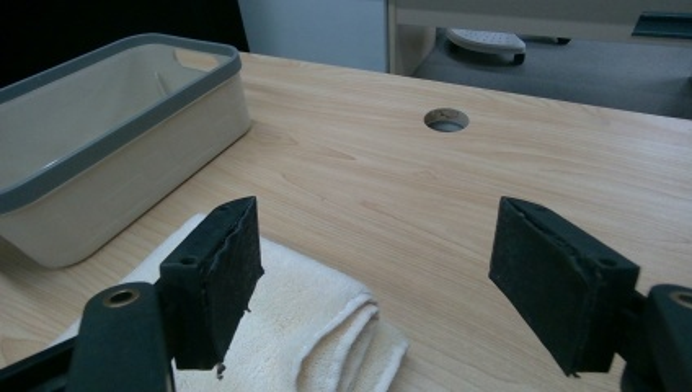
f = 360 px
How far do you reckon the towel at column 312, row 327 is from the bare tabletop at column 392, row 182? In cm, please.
18 centimetres.

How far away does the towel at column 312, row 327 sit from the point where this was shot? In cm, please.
18 centimetres.

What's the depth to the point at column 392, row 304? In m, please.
0.24 metres.

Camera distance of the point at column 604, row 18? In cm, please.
109 centimetres.

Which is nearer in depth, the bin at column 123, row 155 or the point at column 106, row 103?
The bin at column 123, row 155.

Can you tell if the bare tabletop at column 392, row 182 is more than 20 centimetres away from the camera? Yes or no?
Yes.

